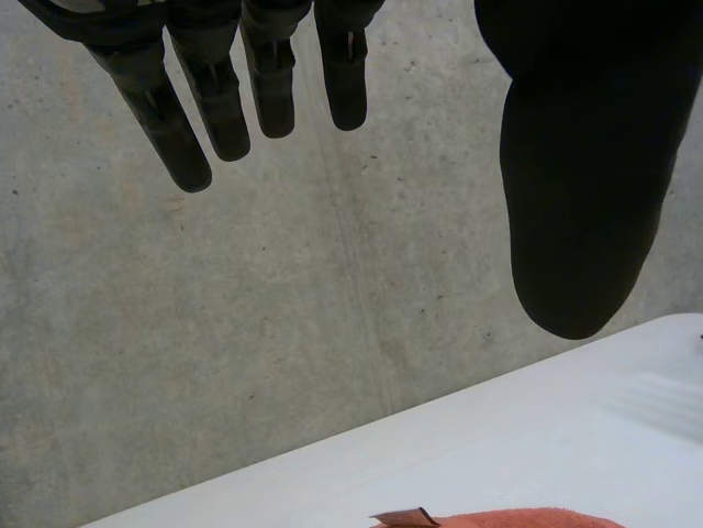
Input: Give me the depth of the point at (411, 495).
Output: 47.3 cm.
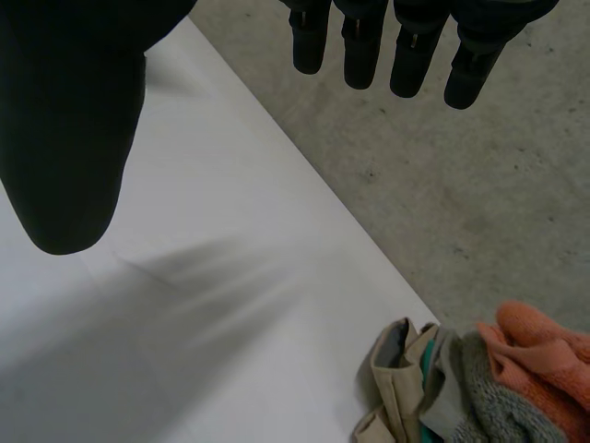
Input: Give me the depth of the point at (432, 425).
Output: 25.5 cm.
